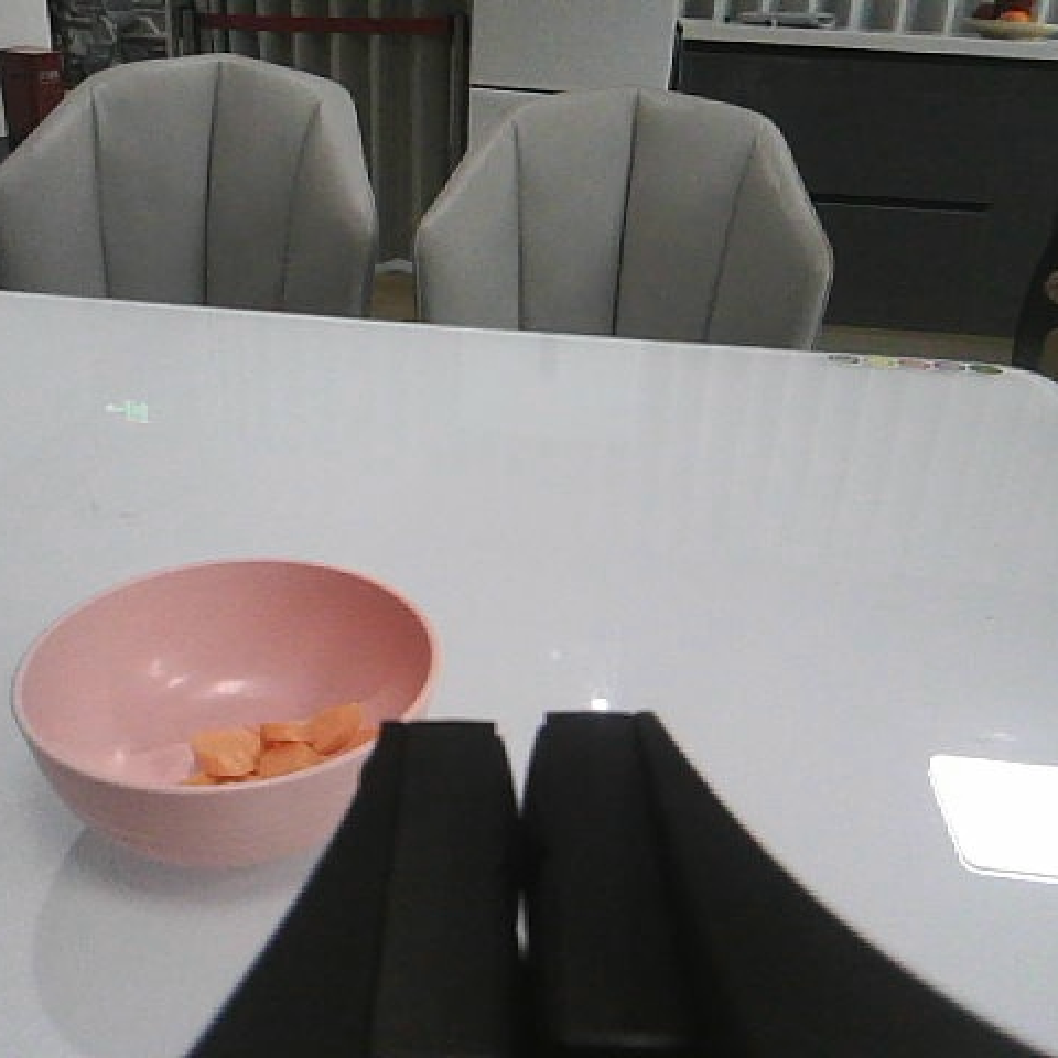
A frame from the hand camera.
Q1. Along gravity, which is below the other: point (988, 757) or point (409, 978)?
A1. point (988, 757)

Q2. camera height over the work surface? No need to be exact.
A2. approximately 26 centimetres

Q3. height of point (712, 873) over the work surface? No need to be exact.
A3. approximately 20 centimetres

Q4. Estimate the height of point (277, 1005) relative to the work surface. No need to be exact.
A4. approximately 20 centimetres

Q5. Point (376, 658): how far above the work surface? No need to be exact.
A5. approximately 3 centimetres

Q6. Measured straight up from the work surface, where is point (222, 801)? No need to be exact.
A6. approximately 6 centimetres

